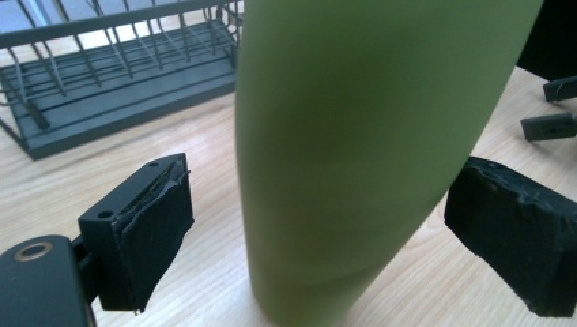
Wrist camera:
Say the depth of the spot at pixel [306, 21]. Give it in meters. 0.059 m
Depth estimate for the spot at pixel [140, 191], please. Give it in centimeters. 7.5 cm
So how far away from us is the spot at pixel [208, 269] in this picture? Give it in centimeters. 20.4 cm
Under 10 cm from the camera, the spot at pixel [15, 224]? no
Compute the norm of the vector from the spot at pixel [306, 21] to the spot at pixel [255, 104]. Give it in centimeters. 2.7 cm
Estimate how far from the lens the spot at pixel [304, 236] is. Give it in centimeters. 10.1 cm
